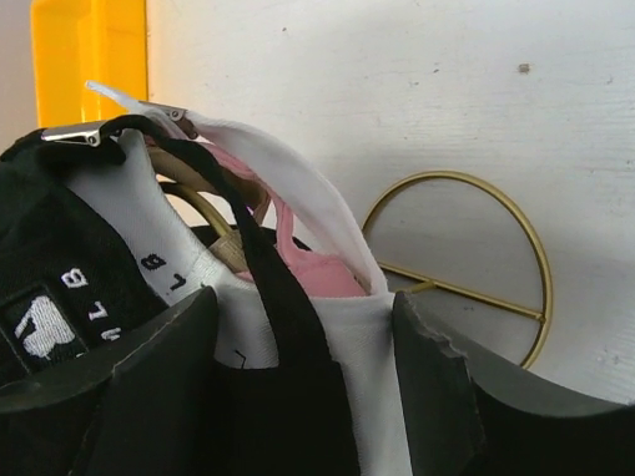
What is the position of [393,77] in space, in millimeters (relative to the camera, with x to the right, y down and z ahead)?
(50, -106, 323)

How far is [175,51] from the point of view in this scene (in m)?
0.529

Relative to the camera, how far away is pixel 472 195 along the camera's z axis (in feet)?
0.950

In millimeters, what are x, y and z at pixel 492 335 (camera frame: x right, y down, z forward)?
(104, 59, 289)

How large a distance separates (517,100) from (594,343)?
13.5 centimetres

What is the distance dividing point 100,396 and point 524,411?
5.9cm

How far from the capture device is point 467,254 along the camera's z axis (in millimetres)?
296

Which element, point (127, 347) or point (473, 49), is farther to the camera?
point (473, 49)

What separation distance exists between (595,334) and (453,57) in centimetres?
17.4

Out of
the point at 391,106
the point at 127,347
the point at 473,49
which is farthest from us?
the point at 391,106

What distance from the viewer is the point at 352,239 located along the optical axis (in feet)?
0.516

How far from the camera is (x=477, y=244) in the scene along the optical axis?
0.290m

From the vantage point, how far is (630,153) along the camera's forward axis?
0.227 m

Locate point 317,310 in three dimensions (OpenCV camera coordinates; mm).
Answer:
(0, 20, 136)

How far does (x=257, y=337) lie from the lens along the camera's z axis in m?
0.140

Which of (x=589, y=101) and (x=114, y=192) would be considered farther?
(x=589, y=101)

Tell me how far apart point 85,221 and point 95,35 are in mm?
469

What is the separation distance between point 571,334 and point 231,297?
0.200 meters

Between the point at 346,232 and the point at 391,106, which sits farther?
the point at 391,106

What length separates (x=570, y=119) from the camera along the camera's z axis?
245 millimetres

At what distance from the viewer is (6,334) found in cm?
14.0

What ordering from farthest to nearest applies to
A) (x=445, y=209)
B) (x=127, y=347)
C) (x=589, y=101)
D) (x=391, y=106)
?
(x=391, y=106) > (x=445, y=209) > (x=589, y=101) > (x=127, y=347)

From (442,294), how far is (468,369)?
23.3 cm
